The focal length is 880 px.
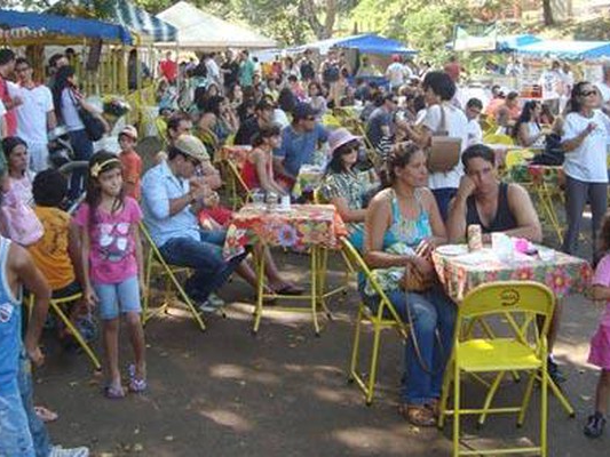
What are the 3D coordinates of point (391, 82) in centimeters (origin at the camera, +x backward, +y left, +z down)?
(-2443, -242, -406)

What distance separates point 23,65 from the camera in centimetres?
912

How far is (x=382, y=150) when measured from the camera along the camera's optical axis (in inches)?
383

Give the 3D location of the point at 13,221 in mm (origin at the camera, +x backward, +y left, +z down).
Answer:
(-4554, 1510, -38)

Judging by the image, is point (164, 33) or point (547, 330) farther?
point (164, 33)

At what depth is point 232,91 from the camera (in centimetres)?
1482

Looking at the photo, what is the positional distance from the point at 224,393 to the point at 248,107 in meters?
7.58

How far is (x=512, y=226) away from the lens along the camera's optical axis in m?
5.15

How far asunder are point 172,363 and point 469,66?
29.3 meters

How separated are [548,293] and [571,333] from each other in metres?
2.39

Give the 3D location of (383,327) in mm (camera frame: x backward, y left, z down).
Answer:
(-5392, -485, 608)

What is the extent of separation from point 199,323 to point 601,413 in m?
2.78

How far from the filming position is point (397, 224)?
198 inches

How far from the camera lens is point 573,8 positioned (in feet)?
134

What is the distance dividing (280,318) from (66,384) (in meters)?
1.82

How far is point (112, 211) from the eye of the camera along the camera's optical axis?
192 inches

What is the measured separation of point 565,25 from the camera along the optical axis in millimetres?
35577

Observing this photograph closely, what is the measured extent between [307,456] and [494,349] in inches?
42.3

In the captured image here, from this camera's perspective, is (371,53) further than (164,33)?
Yes

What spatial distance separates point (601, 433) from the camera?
4450mm

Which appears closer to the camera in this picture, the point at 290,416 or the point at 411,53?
the point at 290,416

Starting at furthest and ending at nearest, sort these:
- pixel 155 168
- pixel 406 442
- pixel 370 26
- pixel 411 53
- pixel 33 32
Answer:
pixel 370 26 → pixel 411 53 → pixel 33 32 → pixel 155 168 → pixel 406 442

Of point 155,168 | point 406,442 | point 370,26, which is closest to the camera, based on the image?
point 406,442
